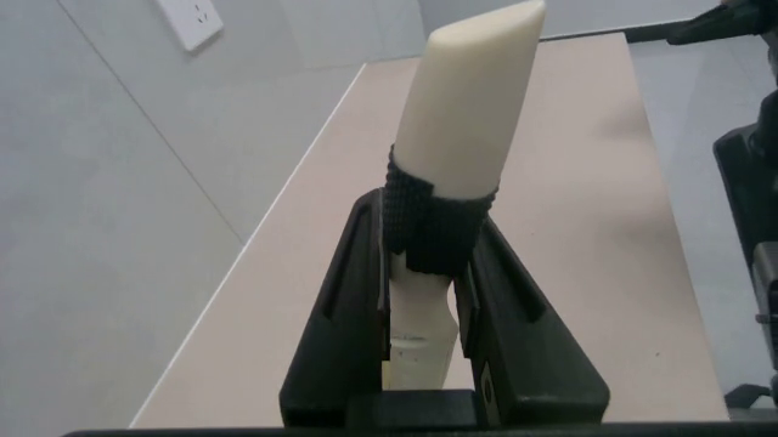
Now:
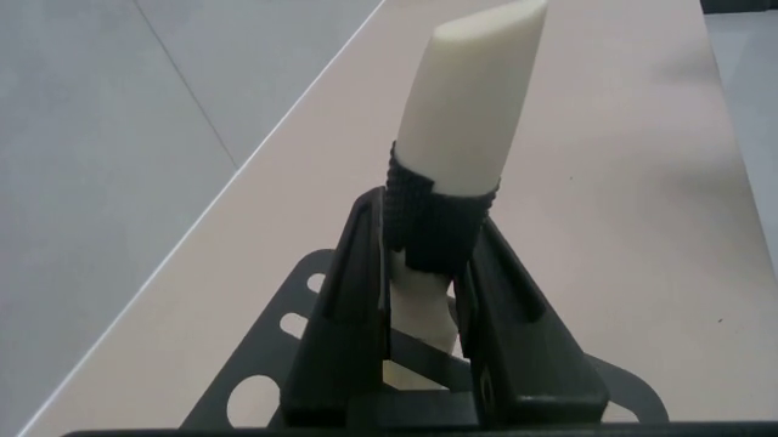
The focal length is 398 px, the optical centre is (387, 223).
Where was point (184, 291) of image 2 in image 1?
[205, 363]
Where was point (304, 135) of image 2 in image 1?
[299, 205]
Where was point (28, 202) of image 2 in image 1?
[75, 303]
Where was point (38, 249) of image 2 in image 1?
[83, 342]
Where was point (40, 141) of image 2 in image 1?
[83, 251]
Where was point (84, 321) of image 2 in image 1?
[121, 399]
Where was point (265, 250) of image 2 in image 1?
[274, 318]
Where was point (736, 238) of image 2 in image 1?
[671, 275]
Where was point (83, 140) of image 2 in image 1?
[115, 244]
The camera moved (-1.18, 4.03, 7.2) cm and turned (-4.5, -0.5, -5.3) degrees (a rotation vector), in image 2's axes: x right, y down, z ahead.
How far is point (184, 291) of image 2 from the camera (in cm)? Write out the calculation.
Same point in image 1: (205, 363)
Lens distortion: small
With the camera's turn undone = (205, 363) rotated by (4.5, 0.5, 5.3) degrees = (203, 312)
Parallax in y = 312 - 291 = 21 px
Pixels from centre = 312 - 223 = 89 px
Depth = (focal length * move down - pixels from centre * move ahead) / parallax = (398 * 4.03 - 89 * 7.2) / 21 = (1603.94 - 640.8) / 21 = 963.14 / 21 = 45.9 cm
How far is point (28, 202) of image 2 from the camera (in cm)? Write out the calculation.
Same point in image 1: (75, 303)
Lens distortion: small
With the camera's turn undone = (75, 303) rotated by (4.5, 0.5, 5.3) degrees = (79, 242)
Parallax in x = 79 - 28 = 51 px
Pixels from centre = 79 - 387 = -308 px
Depth = (focal length * move right - pixels from centre * move ahead) / parallax = (398 * (-1.18) - (-308) * 7.2) / 51 = (-469.64 - (-2217.6)) / 51 = 1747.96 / 51 = 34.3 cm
